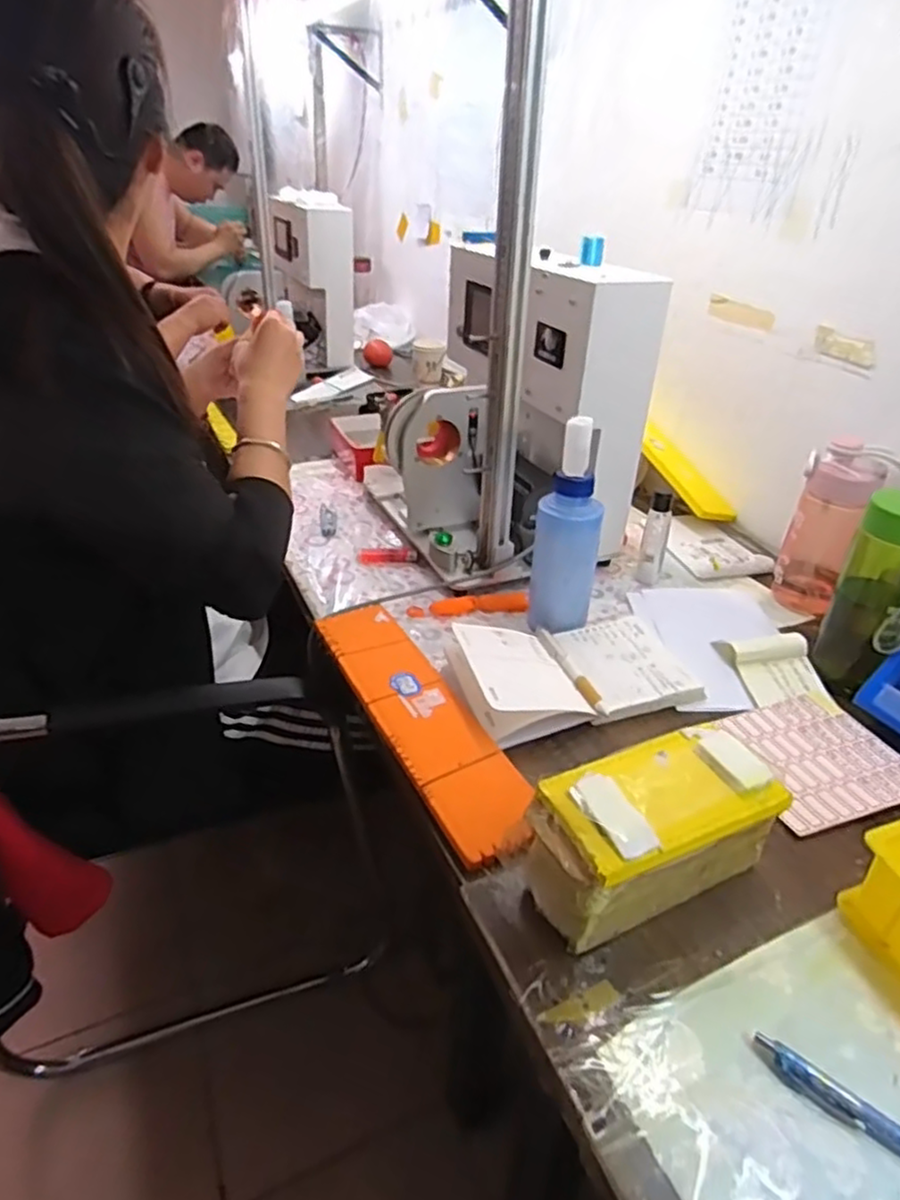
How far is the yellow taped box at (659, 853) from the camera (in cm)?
47.2
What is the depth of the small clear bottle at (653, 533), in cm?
84.0
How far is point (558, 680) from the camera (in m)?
0.657
